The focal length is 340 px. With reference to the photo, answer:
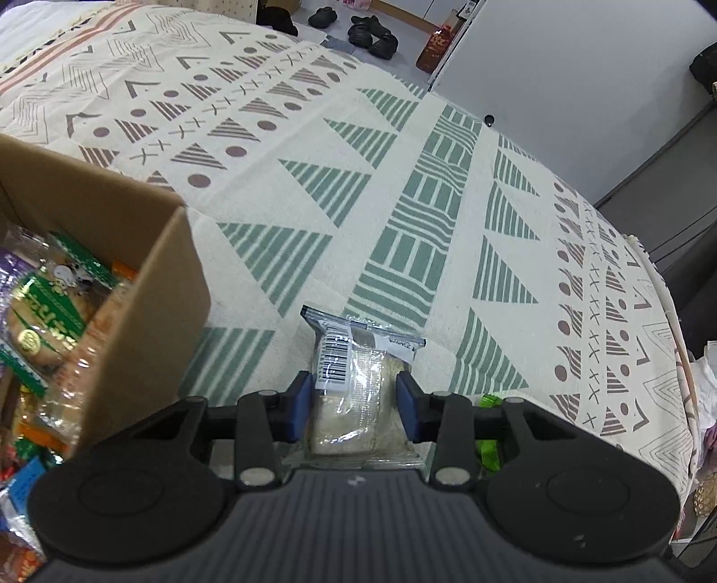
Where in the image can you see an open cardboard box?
[148, 250]

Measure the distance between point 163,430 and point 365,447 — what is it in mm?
80

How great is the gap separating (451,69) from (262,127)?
3.946 ft

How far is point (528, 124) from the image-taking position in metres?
1.093

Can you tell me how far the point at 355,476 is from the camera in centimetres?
6.0

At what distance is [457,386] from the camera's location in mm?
203

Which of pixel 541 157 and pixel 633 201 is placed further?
pixel 541 157

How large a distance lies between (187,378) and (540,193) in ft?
1.313

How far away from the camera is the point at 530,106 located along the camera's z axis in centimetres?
102.9

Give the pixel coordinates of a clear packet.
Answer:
(358, 354)

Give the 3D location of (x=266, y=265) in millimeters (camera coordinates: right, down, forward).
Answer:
(-54, -20, 197)

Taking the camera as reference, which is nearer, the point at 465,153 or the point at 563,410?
the point at 563,410

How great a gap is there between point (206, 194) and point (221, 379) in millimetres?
125

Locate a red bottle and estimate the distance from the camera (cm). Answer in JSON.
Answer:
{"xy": [437, 45], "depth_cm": 119.8}

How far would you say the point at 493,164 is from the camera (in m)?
0.331

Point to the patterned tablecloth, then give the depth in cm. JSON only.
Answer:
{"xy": [403, 215], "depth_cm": 25.6}

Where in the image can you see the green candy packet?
(488, 448)

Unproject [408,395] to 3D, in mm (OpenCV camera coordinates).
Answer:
(19, 34, 114)

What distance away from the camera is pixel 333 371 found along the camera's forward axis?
0.460 feet

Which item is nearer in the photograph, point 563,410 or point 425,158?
point 563,410

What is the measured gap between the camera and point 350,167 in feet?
0.860

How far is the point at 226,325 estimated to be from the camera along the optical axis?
0.567ft
